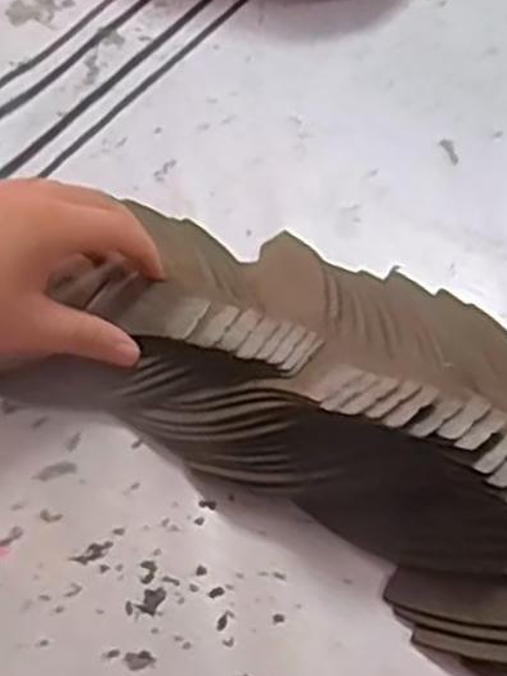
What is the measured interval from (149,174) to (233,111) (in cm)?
7.4

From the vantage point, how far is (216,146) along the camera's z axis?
22.51 inches

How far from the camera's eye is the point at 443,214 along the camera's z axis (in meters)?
0.54

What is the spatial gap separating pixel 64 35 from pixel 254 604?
0.43 m

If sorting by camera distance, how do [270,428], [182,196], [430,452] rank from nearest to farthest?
[430,452]
[270,428]
[182,196]

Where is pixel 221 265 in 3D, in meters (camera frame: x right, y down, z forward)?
(-0.017, -0.038, 0.490)

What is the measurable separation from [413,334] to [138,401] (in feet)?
0.45

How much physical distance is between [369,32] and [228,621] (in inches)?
16.73

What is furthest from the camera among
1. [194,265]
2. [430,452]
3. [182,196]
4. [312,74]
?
[312,74]

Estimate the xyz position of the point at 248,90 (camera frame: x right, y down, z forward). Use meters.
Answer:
(-0.004, -0.159, 0.600)

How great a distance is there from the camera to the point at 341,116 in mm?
587

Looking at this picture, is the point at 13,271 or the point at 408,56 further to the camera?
the point at 408,56

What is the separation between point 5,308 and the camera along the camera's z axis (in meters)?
0.40

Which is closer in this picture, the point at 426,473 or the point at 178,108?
the point at 426,473

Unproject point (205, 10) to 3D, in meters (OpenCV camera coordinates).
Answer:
(-0.035, -0.230, 0.655)

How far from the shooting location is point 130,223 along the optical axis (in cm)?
44.1

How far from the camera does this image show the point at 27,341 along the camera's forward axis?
0.41m

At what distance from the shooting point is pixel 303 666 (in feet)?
1.24

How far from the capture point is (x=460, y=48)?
0.63 metres

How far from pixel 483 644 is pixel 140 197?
0.31m

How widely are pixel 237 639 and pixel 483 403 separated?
143 mm

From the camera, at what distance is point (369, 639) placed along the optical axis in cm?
38.5

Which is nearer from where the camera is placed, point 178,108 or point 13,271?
point 13,271
